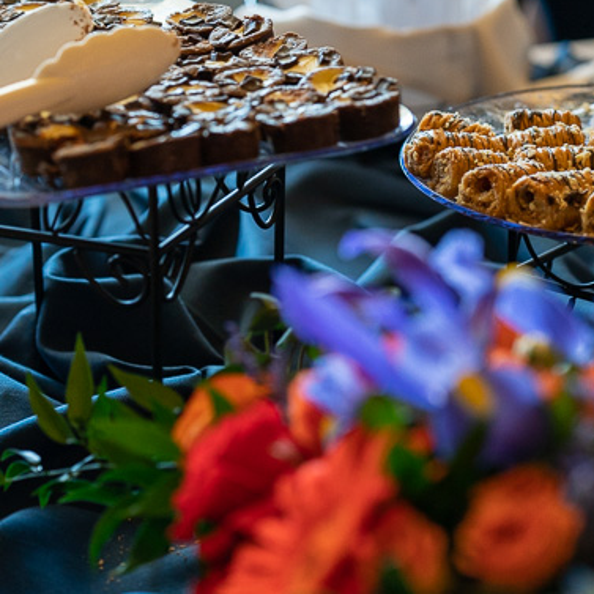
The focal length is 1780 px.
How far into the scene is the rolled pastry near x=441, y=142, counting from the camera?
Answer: 49.6 in
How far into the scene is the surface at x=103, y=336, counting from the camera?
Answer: 52.2 in
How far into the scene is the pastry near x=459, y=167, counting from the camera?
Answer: 47.8 in
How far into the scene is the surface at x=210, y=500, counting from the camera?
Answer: 32.1 in
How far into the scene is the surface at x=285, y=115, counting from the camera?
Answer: 43.9 in
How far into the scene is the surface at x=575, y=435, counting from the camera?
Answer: 30.4 in
